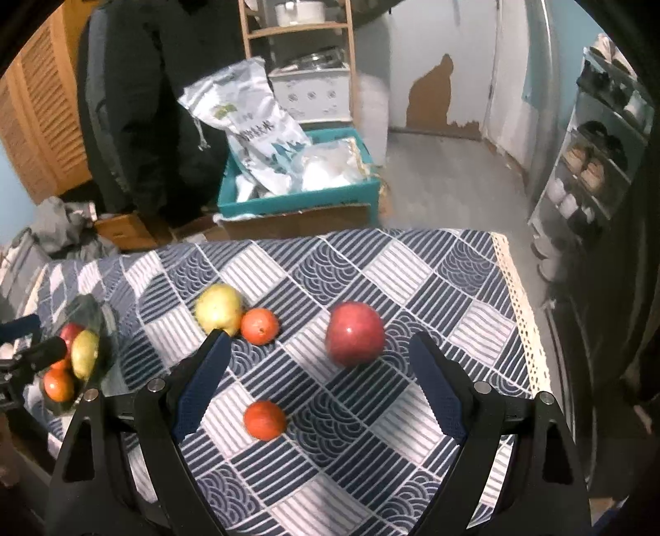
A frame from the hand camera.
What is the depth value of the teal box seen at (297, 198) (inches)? Around 19.8 inches.
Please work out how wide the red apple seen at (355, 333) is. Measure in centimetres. Best guess: 6.1 centimetres.
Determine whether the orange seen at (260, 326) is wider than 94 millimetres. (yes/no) No
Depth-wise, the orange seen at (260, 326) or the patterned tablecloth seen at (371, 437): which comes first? It's the patterned tablecloth.
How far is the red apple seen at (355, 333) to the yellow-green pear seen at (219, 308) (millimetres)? Around 154 millimetres.
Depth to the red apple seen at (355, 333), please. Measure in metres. About 0.241 metres from the camera.
